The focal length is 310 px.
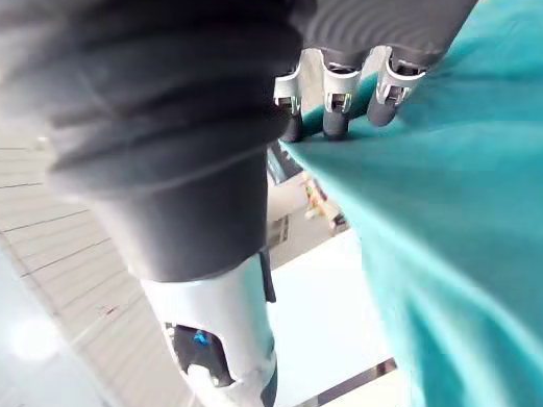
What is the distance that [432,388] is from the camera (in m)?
0.14

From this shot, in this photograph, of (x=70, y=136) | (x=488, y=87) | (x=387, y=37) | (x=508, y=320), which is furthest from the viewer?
(x=488, y=87)

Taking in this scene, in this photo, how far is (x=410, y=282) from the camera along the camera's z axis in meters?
0.13

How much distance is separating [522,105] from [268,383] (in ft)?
0.59

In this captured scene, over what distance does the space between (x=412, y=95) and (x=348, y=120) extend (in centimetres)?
4.2

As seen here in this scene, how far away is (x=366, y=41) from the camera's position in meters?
0.08

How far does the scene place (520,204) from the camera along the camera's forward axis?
129mm

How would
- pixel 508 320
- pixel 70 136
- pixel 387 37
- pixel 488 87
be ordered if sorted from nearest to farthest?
pixel 70 136 → pixel 387 37 → pixel 508 320 → pixel 488 87

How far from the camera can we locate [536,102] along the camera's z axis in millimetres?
159

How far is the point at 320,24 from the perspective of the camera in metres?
0.07

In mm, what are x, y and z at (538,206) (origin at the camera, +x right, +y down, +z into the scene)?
(112, 1, 128)

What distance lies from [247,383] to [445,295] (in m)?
0.09

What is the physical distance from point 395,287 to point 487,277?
35 mm

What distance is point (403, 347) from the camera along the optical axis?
0.14 m

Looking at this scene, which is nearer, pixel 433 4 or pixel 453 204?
pixel 433 4

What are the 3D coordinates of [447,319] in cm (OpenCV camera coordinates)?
(7.3, 4.8, 12.7)

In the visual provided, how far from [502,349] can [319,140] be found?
0.394 ft

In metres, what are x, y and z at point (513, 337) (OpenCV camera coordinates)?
(0.094, 0.052, 0.117)

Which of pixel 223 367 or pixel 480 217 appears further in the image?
pixel 480 217

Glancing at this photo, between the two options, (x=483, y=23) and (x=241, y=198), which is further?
(x=483, y=23)

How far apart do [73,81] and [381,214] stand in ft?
0.38

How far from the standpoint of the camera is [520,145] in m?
0.14

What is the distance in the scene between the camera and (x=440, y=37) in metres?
0.08
